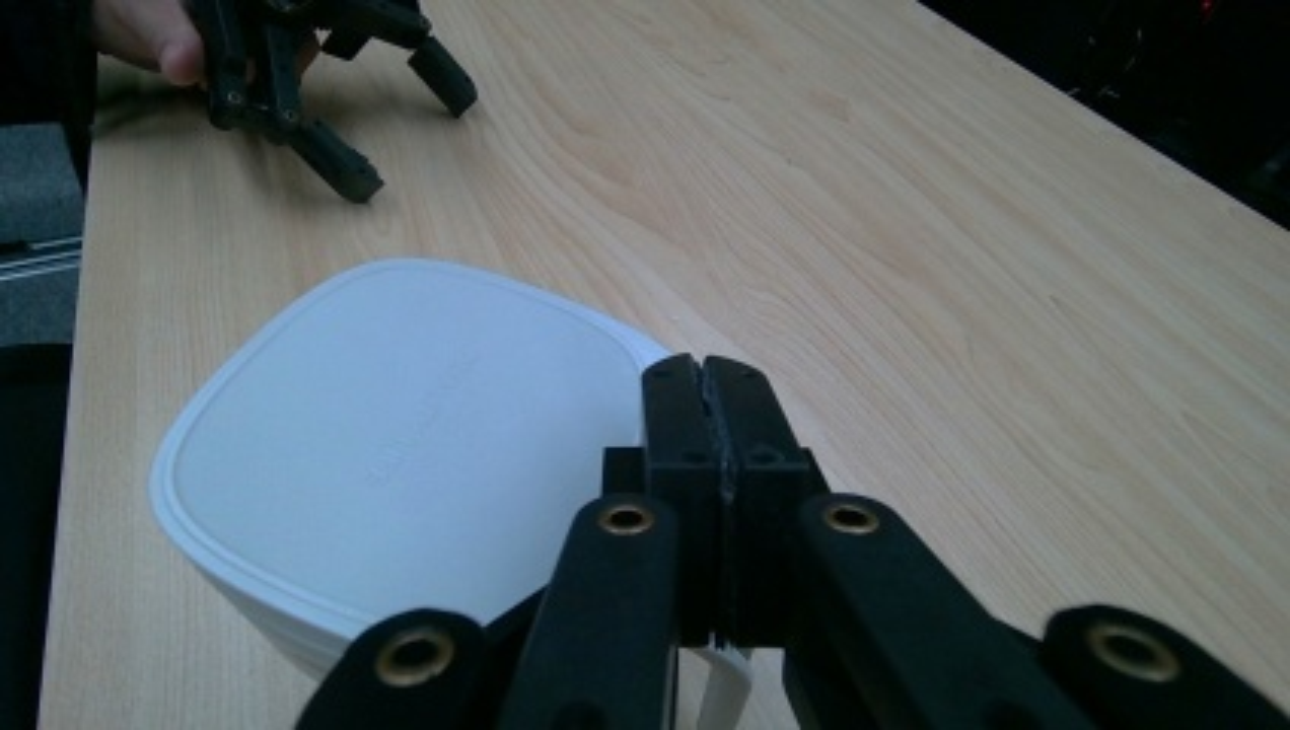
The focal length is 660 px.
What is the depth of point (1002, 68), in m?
0.490
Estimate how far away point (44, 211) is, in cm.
113.0
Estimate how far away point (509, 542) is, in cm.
9.3
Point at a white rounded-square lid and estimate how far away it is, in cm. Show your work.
Location: (378, 463)
Edge pixels: (310, 623), (484, 275)
Span in the image = sqrt((484 - 310)^2 + (623 - 275)^2) = 389 px
Physical span ≈ 7.6 cm
Distance from the camera = focal length * physical span / span in the image = 660 * 7.6 / 389 = 12.9 cm
